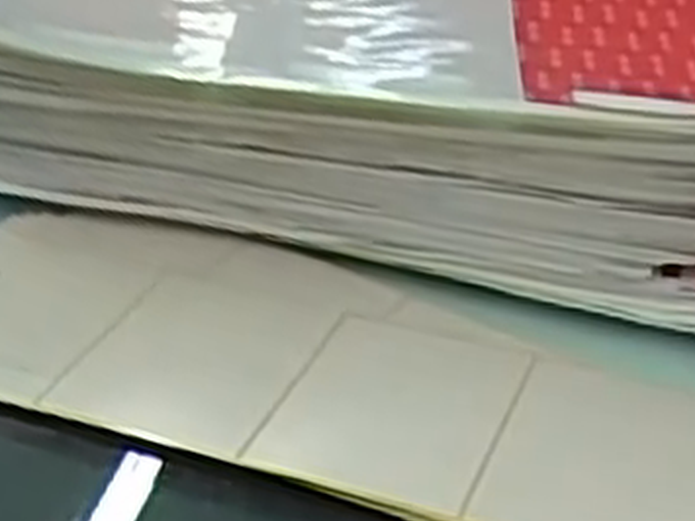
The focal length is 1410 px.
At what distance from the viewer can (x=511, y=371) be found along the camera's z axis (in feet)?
1.495

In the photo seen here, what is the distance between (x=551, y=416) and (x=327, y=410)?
70 mm

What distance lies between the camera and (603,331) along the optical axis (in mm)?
487

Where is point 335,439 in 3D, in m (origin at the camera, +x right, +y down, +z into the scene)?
(-0.003, 0.054, 0.421)

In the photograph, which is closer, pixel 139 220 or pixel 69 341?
pixel 69 341

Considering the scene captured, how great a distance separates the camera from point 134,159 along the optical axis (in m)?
0.525

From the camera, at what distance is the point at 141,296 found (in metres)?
0.489

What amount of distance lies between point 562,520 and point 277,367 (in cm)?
11.3

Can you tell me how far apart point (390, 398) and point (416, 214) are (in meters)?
0.085

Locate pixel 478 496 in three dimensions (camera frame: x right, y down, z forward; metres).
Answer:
(0.037, 0.067, 0.398)

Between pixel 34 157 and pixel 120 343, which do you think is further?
pixel 34 157

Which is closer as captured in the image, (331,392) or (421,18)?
(331,392)

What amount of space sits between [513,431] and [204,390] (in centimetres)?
9.8

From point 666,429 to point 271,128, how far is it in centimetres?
17.1

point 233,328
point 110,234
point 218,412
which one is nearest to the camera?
point 218,412

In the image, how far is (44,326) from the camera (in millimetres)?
472

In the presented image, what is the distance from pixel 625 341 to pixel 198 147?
0.168m

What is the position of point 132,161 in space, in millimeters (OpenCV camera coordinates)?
(-80, -36, 525)

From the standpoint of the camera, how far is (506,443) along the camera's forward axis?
42.5 centimetres

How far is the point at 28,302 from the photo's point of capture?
48.5 centimetres

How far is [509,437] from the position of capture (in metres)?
0.428

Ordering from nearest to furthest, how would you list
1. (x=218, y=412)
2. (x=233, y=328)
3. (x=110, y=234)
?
(x=218, y=412), (x=233, y=328), (x=110, y=234)

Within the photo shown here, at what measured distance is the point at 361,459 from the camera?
41.3 cm
